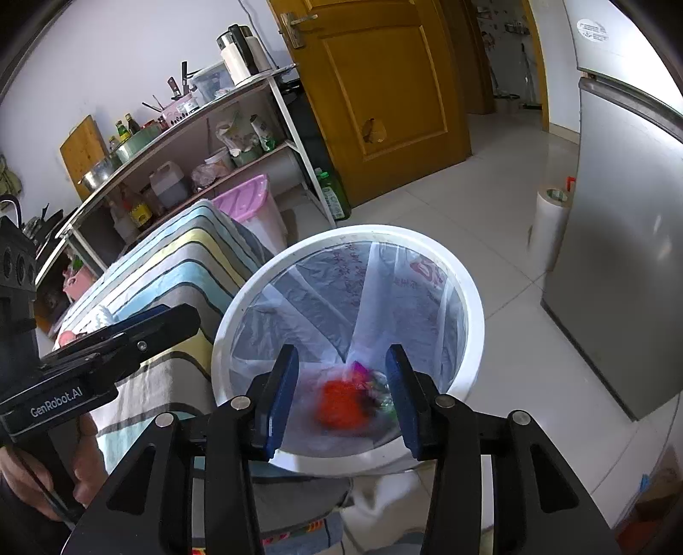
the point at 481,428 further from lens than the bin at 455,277 Nope.
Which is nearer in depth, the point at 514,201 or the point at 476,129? The point at 514,201.
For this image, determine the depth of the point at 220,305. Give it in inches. 11.9 in.
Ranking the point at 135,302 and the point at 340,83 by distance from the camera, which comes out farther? The point at 340,83.
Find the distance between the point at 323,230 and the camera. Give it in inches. 46.3 in.
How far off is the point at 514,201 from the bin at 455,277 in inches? 42.1 in.
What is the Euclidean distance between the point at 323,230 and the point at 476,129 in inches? 63.4 in.
